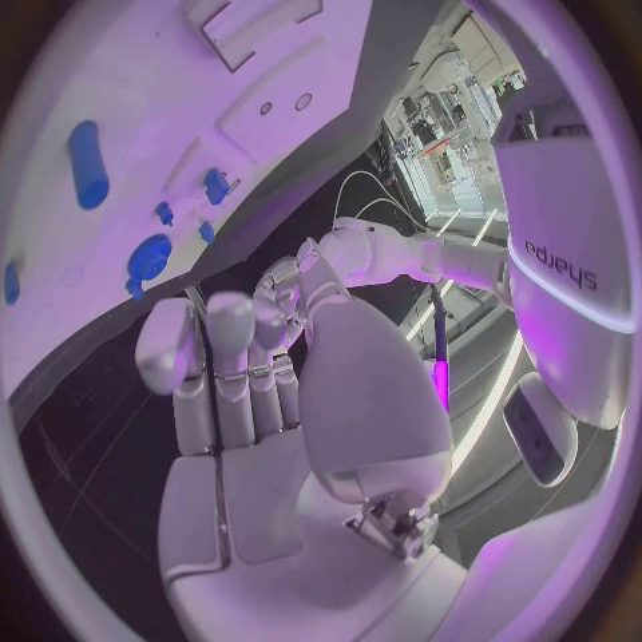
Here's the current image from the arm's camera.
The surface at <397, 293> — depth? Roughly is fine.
1381 mm
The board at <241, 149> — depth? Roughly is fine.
153 mm
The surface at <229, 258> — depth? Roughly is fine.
529 mm
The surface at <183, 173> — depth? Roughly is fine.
117 mm
